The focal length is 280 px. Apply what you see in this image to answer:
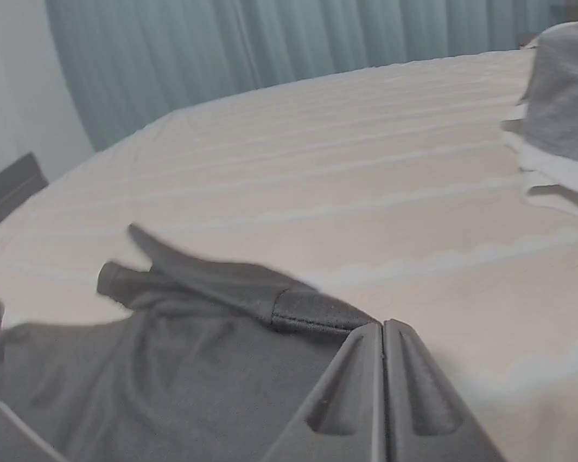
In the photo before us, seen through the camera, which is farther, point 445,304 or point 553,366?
point 445,304

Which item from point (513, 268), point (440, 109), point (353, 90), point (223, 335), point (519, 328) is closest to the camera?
point (519, 328)

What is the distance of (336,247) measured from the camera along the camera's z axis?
7.86 inches

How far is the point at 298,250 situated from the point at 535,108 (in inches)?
9.12

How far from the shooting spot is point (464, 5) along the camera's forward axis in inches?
32.67

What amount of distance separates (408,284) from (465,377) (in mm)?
61

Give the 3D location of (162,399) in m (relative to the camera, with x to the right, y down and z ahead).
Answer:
(-0.075, 0.094, 0.150)

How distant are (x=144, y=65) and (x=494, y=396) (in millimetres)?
2078

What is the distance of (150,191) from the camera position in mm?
426

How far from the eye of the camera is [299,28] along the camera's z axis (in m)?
1.149

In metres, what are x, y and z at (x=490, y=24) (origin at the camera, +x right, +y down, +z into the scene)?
(0.882, -0.947, 0.841)

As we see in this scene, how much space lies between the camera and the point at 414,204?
203mm

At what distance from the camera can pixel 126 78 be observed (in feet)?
5.440

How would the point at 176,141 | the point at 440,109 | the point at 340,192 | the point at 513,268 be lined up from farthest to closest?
the point at 176,141, the point at 440,109, the point at 340,192, the point at 513,268

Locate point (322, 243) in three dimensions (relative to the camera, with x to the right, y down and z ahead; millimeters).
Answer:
(24, 10, 208)

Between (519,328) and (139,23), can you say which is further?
(139,23)

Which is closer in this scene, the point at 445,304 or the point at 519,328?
the point at 519,328

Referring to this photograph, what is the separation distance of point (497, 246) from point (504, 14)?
144.6 cm

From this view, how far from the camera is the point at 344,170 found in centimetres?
28.4

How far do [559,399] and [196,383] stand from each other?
0.177m

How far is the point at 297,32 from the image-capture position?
3.817ft

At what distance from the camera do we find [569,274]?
4.16 inches

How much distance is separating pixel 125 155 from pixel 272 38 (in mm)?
940
